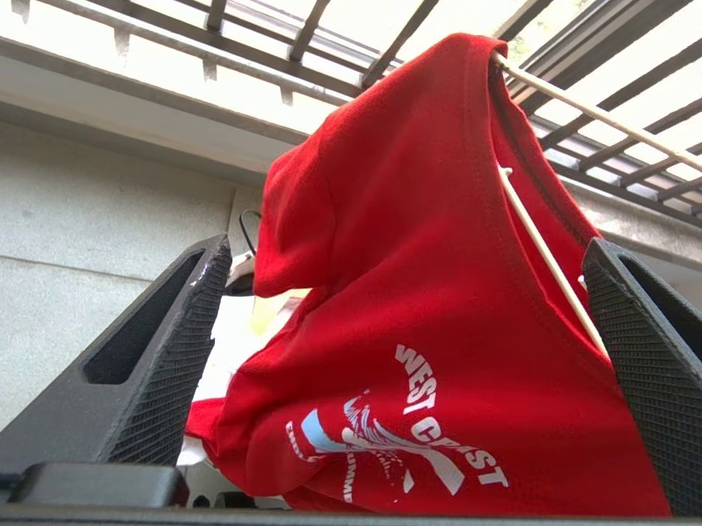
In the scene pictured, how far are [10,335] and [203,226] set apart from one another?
354 millimetres

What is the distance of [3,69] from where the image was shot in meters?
0.67

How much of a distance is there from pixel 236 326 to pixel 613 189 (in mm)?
943

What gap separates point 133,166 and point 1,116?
20.6 centimetres

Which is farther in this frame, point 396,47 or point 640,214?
point 640,214

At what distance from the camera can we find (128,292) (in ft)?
2.76

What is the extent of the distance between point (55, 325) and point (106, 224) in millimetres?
187

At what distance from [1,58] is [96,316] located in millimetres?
402

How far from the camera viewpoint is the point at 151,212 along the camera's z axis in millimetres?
878

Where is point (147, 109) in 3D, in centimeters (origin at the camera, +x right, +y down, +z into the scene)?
(-30.9, -23.4, 73.7)

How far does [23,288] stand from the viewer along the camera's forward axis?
30.93 inches

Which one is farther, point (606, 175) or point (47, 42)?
point (606, 175)

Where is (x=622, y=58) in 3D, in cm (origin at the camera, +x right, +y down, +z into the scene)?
(45.2, -34.0, 77.5)

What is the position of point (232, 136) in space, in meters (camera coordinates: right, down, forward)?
(-0.197, -0.211, 0.807)

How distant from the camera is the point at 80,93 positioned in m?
0.71

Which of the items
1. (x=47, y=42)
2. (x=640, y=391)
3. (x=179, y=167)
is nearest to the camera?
(x=640, y=391)

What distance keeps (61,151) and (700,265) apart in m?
1.54

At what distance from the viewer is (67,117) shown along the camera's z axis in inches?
30.52

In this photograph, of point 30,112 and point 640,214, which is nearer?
point 30,112

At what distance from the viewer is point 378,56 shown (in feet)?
2.56

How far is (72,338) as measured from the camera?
2.623 ft

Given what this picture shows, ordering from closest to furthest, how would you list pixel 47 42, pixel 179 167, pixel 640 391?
pixel 640 391, pixel 47 42, pixel 179 167

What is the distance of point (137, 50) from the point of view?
0.69 metres
